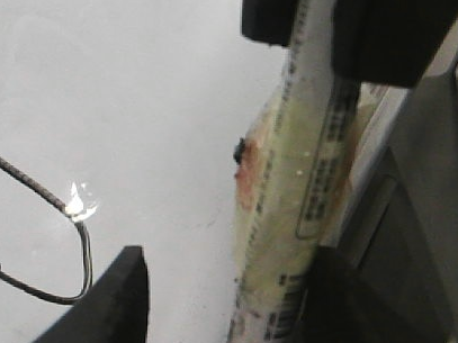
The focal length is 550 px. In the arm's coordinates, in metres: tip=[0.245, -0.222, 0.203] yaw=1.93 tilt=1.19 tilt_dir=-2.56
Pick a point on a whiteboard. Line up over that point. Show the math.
Whiteboard: pixel (91, 29)
Going straight down, the gripper lands at: (237, 298)
Error right in the image ≈ -0.060 m
Error up in the image ≈ 0.127 m
Image right, in the arm's axes = (cos(yaw), sin(yaw)) = (cos(1.93), sin(1.93)) = (-0.352, 0.936)
Image up, in the arm's axes = (-sin(yaw), cos(yaw)) = (-0.936, -0.352)
Move = error right × image right + error up × image up = -0.060 × (-0.352, 0.936) + 0.127 × (-0.936, -0.352) = (-0.098, -0.101) m
Target = tip + move = (0.245, -0.222) + (-0.098, -0.101) = (0.147, -0.323) m
Length of the move = √((-0.098)² + (-0.101)²) = 0.141 m
Lined up to begin with (within 0.02 m)? 0.141 ≥ 0.02, so no
